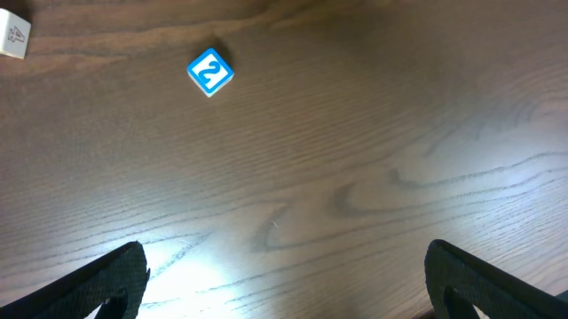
the white block located at [14, 26] target offset from the jaw tips = left: 20.8 centimetres; up: 7.2 centimetres; forward: 17.1 centimetres
